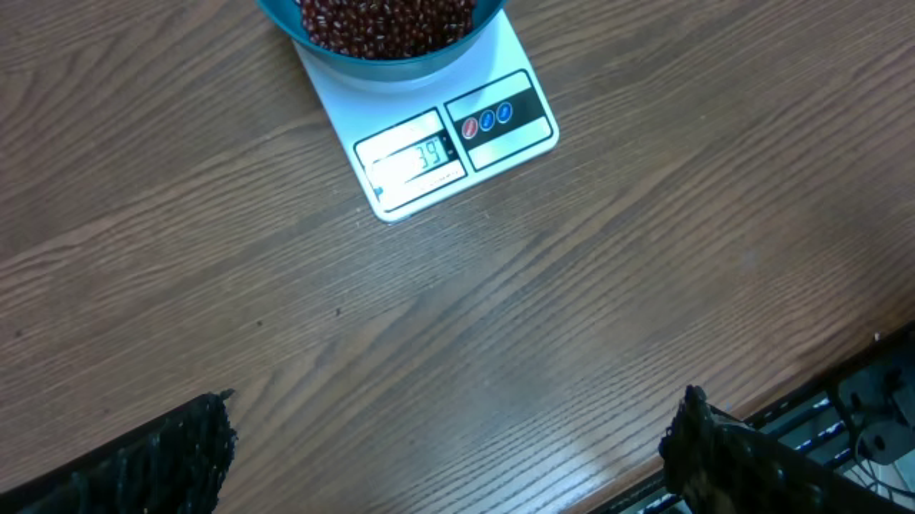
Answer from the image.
Q: What vertical offset, in the gripper frame, lies between the blue bowl at (x=405, y=69) and the gripper's approach axis? Round it.
A: About 5 cm up.
Q: The scale at (x=436, y=130) is how far from the camera? Round it.
A: Maybe 34 cm.
Q: How far is it, along the gripper's heading, from the fingertips to the blue bowl at (x=405, y=69)? Round it.
A: 23 cm ahead.
Q: In which direction and by how much should the end effector translate sideways to align with the blue bowl at (x=405, y=69)? Round it.
A: My estimate is 3 cm to the left.
